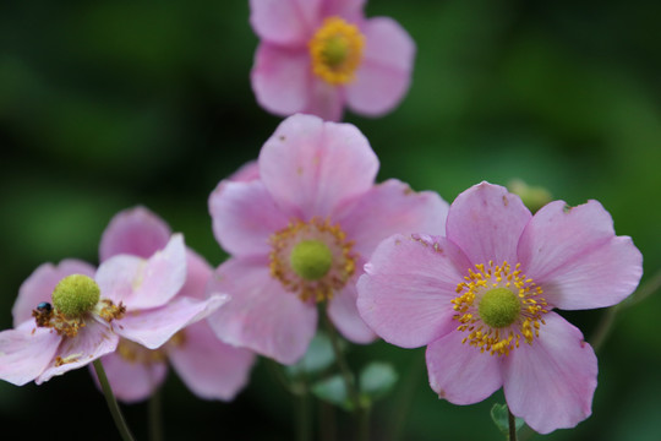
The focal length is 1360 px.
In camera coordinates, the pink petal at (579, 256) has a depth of 11 inches.
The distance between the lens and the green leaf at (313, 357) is 14 inches.
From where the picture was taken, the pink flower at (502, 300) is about 11 inches away.
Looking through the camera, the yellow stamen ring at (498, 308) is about 11 inches away.
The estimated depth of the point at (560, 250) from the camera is 11 inches.
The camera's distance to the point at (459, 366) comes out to 11 inches.
